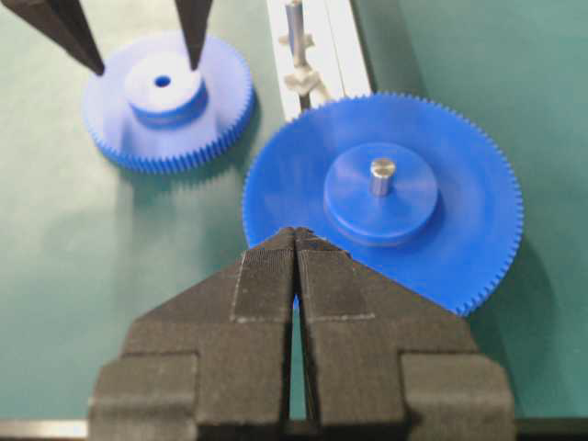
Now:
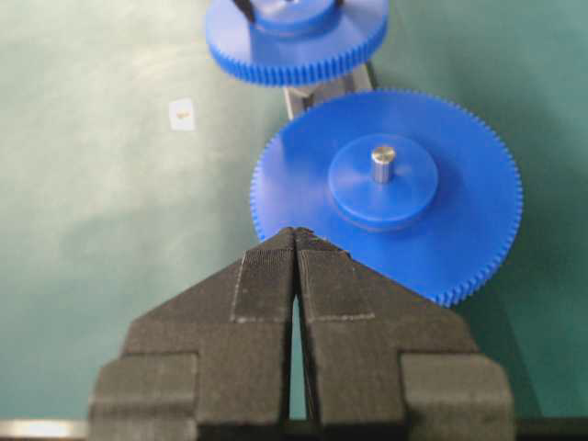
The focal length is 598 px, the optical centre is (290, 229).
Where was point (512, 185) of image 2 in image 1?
[512, 202]
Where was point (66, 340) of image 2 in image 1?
[45, 343]
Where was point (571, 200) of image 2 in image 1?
[568, 216]
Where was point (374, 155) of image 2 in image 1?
[373, 168]
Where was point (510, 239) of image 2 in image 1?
[509, 260]
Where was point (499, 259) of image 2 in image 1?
[497, 281]
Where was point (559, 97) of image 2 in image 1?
[560, 107]
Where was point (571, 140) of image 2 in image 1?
[571, 152]
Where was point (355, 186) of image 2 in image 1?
[351, 197]
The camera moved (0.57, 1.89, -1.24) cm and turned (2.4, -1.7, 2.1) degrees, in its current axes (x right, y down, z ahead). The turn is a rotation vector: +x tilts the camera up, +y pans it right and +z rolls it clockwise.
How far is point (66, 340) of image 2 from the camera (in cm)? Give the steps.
Match in image 1: (45, 343)
Lens distortion: small
Without the rotation = (45, 343) rotated by (-2.4, 1.7, -2.1) degrees = (68, 376)
Disparity in y = 376 − 340 = 36 px
Pixels from centre = 376 − 229 = 147 px
Depth = (focal length × move down − pixels from centre × move ahead) / disparity = (598 × 1.89 − 147 × (-1.24)) / 36 = (1130.22 − (-182.28)) / 36 = 1312.5 / 36 = 36.5 cm
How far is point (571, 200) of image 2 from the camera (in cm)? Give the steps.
Match in image 1: (568, 216)
Lens distortion: small
Without the rotation = (568, 216) rotated by (-2.4, 1.7, -2.1) degrees = (590, 230)
Disparity in y = 230 − 200 = 30 px
Pixels from centre = 230 − 229 = 1 px
Depth = (focal length × move down − pixels from centre × move ahead) / disparity = (598 × 1.89 − 1 × (-1.24)) / 30 = (1130.22 − (-1.24)) / 30 = 1131.46 / 30 = 37.7 cm
